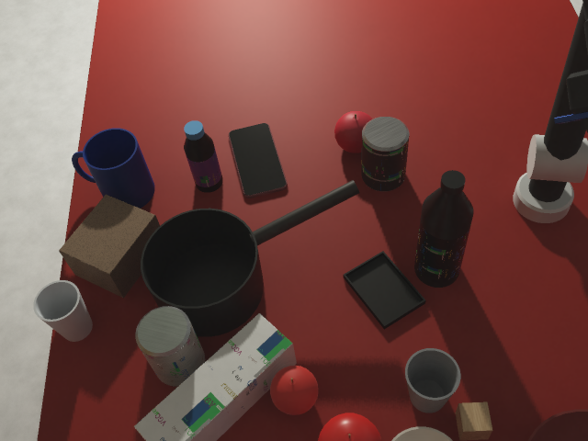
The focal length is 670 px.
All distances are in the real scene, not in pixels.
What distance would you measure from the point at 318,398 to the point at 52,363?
0.396 metres

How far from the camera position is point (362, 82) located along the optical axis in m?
1.276

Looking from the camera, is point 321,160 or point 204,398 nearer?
point 204,398

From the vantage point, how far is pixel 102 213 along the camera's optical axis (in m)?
1.049

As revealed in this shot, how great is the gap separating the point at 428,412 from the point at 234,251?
1.269 feet

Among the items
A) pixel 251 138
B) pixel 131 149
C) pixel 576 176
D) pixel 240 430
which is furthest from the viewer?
pixel 251 138

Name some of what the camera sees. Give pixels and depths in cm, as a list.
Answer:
- tray (384,289): 101.1 cm
- phone (257,161): 117.2 cm
- box (110,244): 101.3 cm
- can (169,344): 86.8 cm

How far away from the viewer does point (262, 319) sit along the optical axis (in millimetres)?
927

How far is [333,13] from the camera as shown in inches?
55.15

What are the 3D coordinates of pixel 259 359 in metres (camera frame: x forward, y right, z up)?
(0.893, -0.046, -0.186)

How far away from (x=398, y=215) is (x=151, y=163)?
1.476 ft

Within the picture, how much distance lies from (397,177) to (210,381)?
0.451 m

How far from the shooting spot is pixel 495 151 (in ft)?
3.783

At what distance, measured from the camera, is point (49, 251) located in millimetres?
1857

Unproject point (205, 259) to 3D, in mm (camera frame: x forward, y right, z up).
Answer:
(1067, -141, -62)

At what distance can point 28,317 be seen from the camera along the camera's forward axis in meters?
1.740

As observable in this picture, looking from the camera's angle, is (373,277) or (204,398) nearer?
(204,398)

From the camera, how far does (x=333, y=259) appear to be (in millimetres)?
1053
